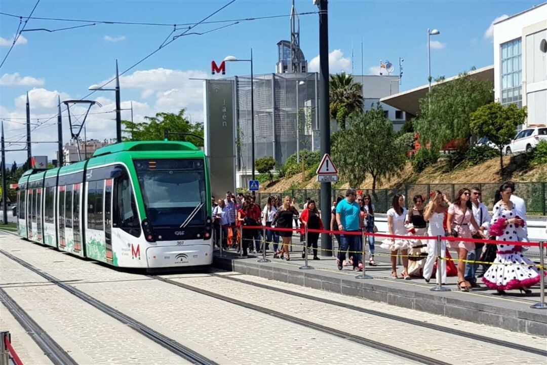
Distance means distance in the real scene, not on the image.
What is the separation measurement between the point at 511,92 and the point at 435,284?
1722 inches

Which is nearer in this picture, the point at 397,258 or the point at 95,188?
the point at 397,258

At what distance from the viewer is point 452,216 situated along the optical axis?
42.3 feet

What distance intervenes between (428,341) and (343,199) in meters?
7.64

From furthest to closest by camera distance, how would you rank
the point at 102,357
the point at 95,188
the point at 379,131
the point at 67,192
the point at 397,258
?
1. the point at 379,131
2. the point at 67,192
3. the point at 95,188
4. the point at 397,258
5. the point at 102,357

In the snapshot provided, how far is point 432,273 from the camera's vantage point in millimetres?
14164

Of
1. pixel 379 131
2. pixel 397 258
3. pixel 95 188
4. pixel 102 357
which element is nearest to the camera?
pixel 102 357

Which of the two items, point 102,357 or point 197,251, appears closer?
point 102,357

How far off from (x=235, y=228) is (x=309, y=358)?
16631 millimetres

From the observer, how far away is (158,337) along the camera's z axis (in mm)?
10398

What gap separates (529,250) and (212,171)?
11305 mm

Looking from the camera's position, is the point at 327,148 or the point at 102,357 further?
the point at 327,148

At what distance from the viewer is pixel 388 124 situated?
192 ft

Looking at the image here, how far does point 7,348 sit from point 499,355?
539cm

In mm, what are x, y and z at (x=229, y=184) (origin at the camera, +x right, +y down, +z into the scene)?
(-1602, 82, 28797)

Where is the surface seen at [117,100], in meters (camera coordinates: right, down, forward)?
(-6.87, -3.61, 35.12)

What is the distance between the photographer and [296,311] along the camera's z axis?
12.7 metres

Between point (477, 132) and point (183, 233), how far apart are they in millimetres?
32447

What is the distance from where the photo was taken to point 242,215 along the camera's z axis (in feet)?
76.2

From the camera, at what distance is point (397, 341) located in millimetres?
9711

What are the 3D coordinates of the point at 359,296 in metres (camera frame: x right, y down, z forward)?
(1.54, 2.05, 14.28)

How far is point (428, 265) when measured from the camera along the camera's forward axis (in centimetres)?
1355

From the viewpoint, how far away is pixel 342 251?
1630 centimetres
